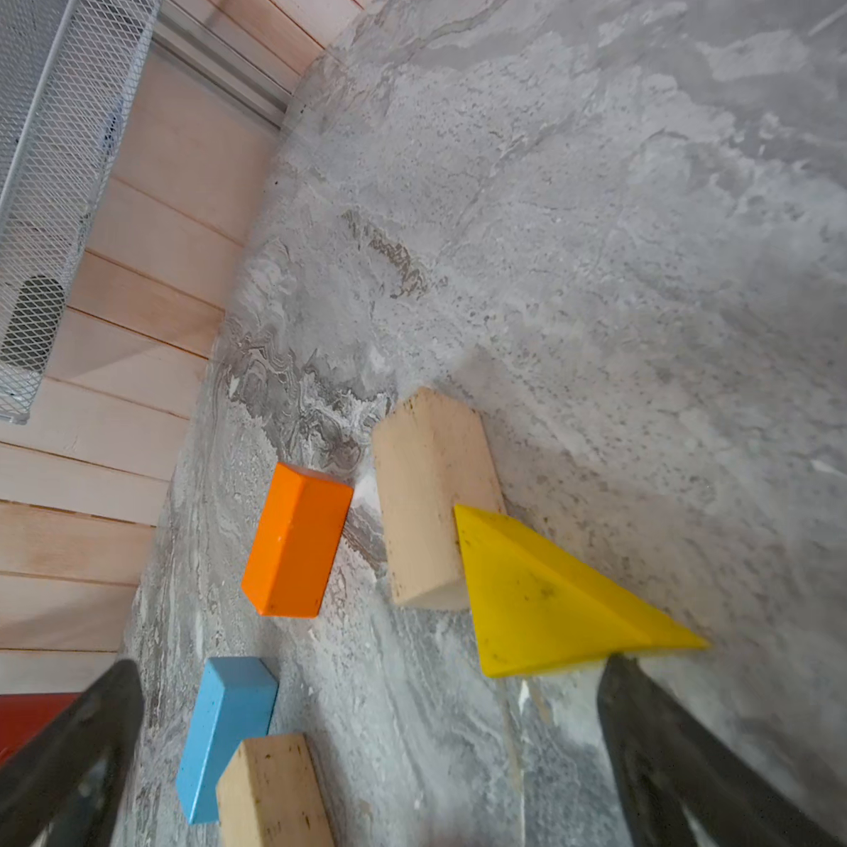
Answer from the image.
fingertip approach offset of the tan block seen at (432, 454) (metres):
0.06
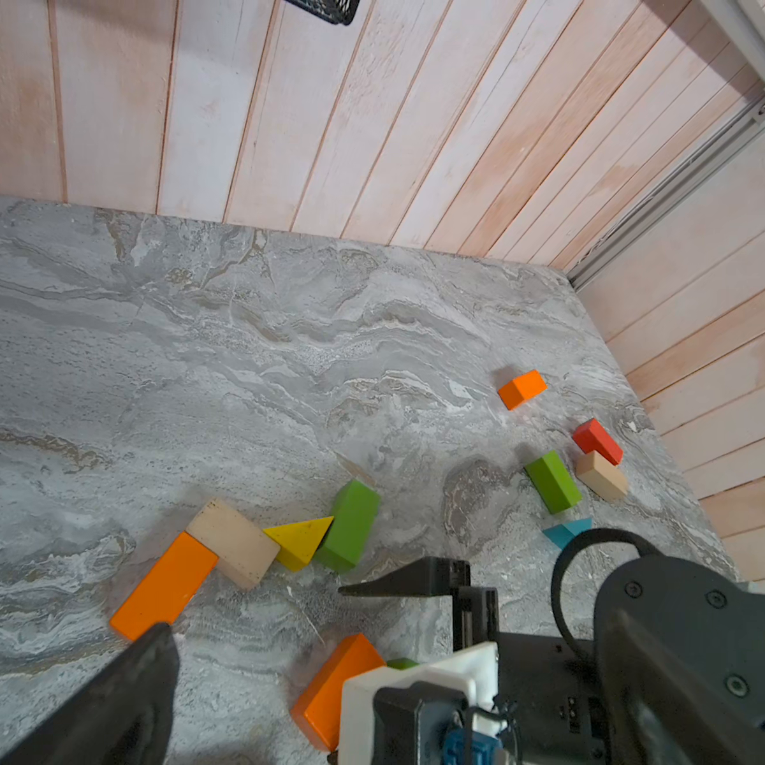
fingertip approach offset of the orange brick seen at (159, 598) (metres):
0.11
